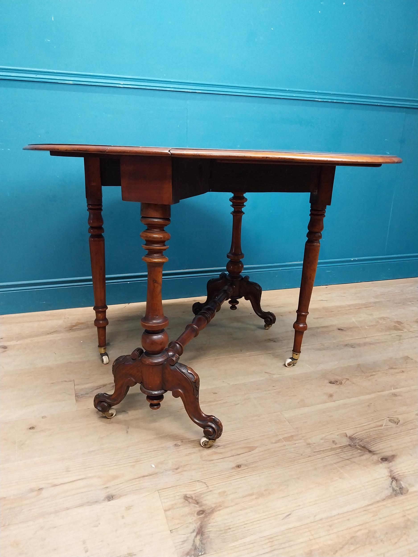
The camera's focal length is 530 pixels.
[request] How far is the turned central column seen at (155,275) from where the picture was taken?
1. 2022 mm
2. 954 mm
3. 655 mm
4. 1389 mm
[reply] 4. 1389 mm
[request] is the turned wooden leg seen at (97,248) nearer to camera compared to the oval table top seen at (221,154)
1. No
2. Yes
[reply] 1. No
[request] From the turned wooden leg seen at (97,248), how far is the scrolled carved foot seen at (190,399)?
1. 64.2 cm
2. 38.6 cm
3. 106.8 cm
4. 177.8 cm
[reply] 1. 64.2 cm
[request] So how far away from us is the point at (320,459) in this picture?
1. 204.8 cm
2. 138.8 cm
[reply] 2. 138.8 cm
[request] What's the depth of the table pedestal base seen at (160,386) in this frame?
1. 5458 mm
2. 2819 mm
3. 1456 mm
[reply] 3. 1456 mm
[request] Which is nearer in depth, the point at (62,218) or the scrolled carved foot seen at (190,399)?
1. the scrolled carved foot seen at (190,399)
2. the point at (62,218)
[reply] 1. the scrolled carved foot seen at (190,399)
